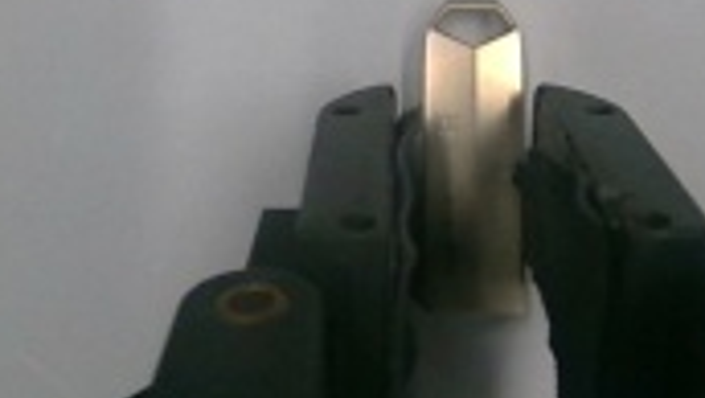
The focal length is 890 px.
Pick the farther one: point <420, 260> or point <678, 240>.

point <420, 260>

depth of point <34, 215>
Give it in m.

0.112

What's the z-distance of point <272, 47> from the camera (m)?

0.111

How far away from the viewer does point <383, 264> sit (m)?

0.071

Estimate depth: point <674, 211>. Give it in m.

0.071

